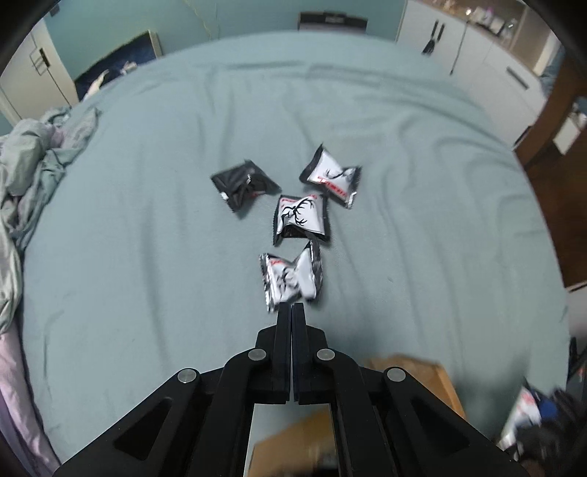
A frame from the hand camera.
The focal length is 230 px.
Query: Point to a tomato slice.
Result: Not found.
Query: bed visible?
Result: Yes.
